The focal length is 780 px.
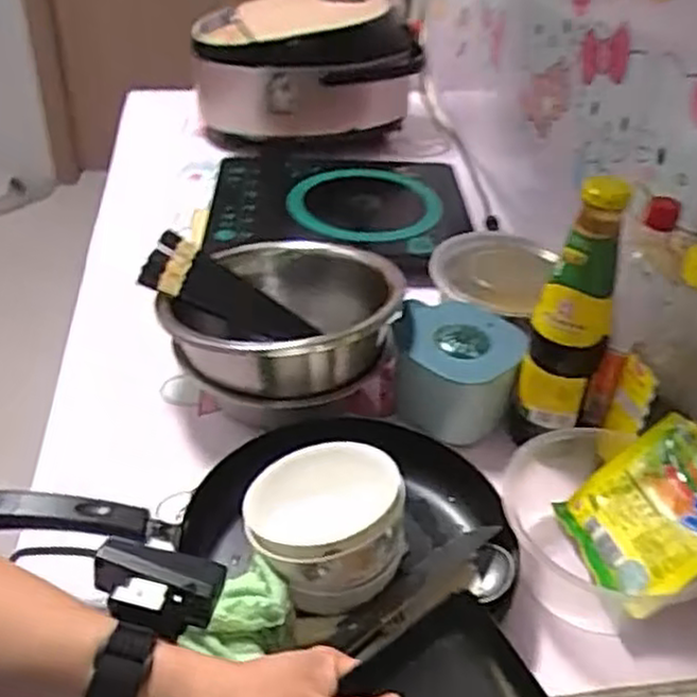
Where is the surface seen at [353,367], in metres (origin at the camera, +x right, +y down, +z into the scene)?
(0.005, 0.019, 0.769)

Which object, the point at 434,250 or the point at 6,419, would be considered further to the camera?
the point at 6,419

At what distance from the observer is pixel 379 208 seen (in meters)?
1.033

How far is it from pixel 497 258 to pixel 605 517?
0.359 metres

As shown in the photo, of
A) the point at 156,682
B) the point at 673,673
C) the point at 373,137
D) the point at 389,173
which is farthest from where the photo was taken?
the point at 373,137

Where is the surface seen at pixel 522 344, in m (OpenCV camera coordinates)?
(0.163, -0.004, 0.729)

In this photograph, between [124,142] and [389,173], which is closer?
[389,173]

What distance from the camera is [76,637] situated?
0.408 meters

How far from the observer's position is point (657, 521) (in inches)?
23.61

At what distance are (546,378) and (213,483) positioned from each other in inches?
11.89

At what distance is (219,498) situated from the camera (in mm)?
683

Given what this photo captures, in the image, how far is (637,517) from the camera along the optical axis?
2.006ft

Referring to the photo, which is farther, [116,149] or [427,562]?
[116,149]

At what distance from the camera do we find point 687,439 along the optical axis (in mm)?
615

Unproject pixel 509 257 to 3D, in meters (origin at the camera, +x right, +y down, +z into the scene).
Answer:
(0.183, -0.104, 0.882)

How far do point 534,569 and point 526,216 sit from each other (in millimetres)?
629

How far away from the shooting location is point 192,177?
1.171 metres

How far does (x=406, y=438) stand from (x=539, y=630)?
18.5 centimetres

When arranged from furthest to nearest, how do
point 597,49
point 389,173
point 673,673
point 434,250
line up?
1. point 389,173
2. point 434,250
3. point 597,49
4. point 673,673

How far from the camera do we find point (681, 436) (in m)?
0.619

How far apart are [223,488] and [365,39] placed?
765 millimetres

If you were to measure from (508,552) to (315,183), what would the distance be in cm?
66.2

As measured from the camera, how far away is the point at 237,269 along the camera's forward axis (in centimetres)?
82.9
